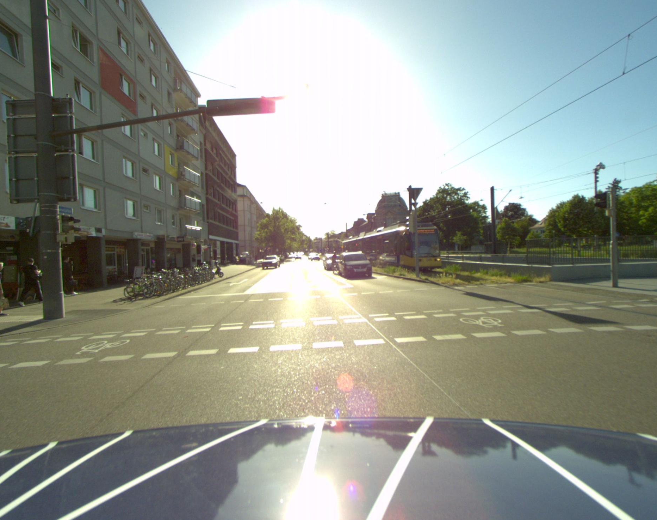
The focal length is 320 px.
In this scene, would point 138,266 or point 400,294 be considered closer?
point 400,294

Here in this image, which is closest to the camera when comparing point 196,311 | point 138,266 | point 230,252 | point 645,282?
point 196,311

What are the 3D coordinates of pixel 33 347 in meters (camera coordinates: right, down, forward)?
(-6.49, 1.92, 6.92)

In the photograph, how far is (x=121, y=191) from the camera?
20.4m

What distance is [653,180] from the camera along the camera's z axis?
66.3 meters

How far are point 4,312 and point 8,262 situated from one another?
8413 mm

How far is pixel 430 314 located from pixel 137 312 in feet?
32.4

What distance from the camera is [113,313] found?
36.2ft

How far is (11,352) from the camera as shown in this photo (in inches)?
262

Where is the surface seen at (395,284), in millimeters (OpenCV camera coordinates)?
(3172, 1164, 15515)

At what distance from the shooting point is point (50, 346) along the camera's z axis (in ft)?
22.7

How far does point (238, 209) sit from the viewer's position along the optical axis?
60257 millimetres

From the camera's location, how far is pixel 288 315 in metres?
9.18

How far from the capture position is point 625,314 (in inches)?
291

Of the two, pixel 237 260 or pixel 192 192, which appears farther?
pixel 237 260

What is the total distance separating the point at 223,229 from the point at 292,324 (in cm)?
4264

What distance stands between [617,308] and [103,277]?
22.9m

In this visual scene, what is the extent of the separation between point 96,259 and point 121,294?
3.97 meters

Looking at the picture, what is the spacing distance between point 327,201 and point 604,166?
123 feet

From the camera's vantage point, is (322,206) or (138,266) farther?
(322,206)

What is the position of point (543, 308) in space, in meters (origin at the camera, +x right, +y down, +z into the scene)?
(5.54, 1.26, 8.45)

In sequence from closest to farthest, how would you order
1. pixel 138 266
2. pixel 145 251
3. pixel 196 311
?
pixel 196 311, pixel 138 266, pixel 145 251

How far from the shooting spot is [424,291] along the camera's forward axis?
12591 mm
